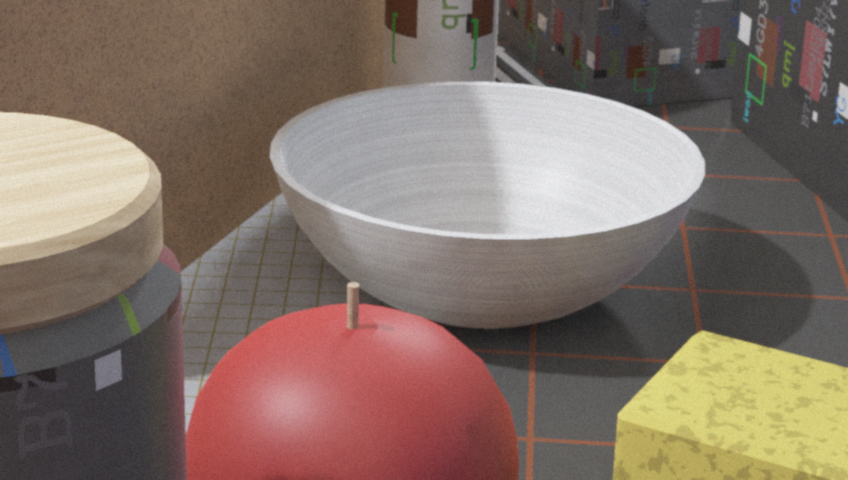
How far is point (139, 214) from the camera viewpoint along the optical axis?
30.0cm

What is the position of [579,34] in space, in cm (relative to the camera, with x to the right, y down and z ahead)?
(6.4, -8.5, 75.0)

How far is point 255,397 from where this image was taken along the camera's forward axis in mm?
385

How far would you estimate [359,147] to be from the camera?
0.609 m

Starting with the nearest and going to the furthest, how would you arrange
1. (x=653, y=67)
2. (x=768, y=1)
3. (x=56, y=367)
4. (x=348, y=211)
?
(x=56, y=367), (x=348, y=211), (x=768, y=1), (x=653, y=67)

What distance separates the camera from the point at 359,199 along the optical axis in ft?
1.978

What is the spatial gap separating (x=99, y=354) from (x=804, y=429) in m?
0.214

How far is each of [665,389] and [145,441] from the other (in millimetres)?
189

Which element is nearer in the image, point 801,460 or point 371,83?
point 801,460

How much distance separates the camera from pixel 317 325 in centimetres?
39.9

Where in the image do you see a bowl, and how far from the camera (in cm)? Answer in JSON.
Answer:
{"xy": [485, 187], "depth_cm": 62.2}

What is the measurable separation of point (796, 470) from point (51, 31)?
0.228 m

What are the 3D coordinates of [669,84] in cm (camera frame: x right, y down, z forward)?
(10.2, -6.5, 75.4)

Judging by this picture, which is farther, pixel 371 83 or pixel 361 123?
pixel 371 83

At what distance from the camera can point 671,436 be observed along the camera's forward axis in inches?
17.62

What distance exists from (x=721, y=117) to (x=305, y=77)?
0.189 metres

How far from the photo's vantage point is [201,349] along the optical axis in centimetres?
53.8

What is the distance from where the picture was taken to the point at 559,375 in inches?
21.04
